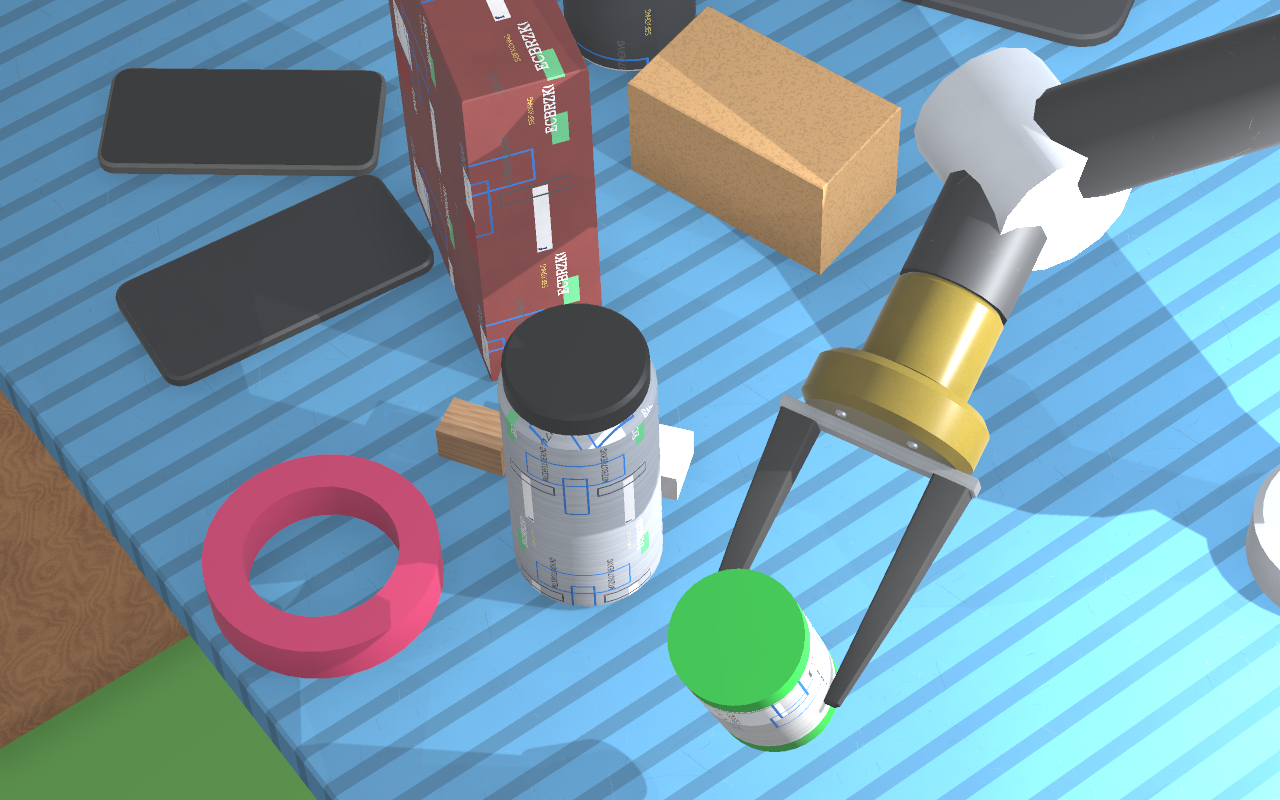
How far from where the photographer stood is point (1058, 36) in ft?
5.402

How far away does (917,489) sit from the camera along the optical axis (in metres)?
1.472

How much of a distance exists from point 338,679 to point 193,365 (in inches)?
8.02

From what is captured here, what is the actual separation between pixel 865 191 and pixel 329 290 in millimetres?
285

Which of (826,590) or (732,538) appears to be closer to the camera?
(732,538)

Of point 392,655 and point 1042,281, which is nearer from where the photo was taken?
point 392,655

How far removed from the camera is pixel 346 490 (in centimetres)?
145.3

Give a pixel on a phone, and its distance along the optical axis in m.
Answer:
(273, 279), 1.554 m

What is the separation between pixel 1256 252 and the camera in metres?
1.558

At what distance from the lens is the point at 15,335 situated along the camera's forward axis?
1546 millimetres

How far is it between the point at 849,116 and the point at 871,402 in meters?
0.323

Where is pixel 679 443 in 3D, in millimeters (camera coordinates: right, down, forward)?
(20, 22, 1471)

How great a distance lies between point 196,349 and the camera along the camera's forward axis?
60.11 inches

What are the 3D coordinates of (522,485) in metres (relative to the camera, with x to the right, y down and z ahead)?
(-0.054, 0.039, 1.368)

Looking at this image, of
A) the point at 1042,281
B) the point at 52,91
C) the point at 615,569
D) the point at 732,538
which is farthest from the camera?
the point at 52,91

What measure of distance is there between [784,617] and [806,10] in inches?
22.71

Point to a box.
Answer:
[764,138]

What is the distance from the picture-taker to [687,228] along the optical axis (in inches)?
62.14

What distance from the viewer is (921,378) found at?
124.6 centimetres
